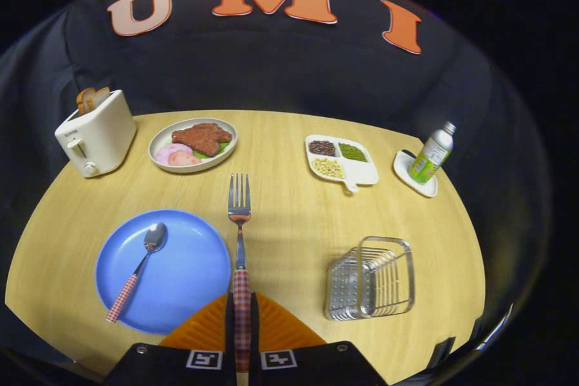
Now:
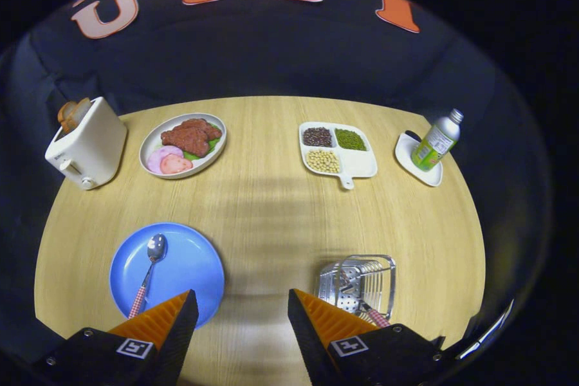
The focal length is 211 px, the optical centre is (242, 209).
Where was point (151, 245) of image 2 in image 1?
[149, 232]
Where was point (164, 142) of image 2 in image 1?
[174, 140]
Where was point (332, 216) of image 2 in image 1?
[337, 217]
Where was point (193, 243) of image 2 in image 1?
[197, 231]
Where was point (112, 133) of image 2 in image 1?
[125, 125]
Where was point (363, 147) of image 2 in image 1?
[365, 159]
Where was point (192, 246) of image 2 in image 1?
[194, 235]
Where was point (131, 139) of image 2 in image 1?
[140, 136]
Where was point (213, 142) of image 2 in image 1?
[223, 144]
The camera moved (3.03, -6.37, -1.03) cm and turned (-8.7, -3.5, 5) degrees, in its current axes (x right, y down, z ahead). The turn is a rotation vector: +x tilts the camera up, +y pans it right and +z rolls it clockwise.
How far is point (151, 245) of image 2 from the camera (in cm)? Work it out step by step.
Match in image 1: (149, 232)
Lens distortion: too large to triangulate
Depth ≈ 32.3 cm
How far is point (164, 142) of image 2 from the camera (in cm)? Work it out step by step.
Match in image 1: (174, 140)
Lens distortion: too large to triangulate
Depth ≈ 43.9 cm
